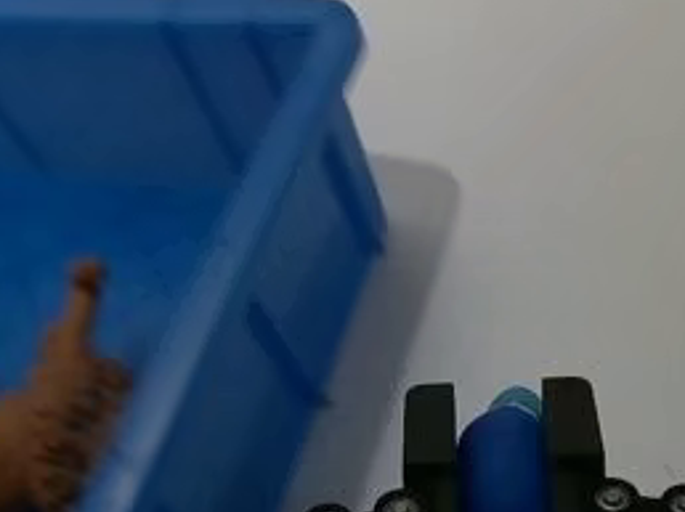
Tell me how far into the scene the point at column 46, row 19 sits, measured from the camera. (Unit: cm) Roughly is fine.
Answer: The point at column 46, row 19 sits about 29 centimetres away.
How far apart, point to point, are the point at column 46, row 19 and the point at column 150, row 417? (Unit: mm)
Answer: 138 millimetres or so.
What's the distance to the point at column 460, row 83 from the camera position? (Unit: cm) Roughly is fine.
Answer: 33 centimetres, roughly.
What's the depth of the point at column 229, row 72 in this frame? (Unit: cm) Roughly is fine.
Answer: The point at column 229, row 72 sits about 28 centimetres away.
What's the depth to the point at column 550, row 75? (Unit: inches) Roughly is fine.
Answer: About 13 inches from the camera.
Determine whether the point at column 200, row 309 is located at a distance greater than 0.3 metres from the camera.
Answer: No
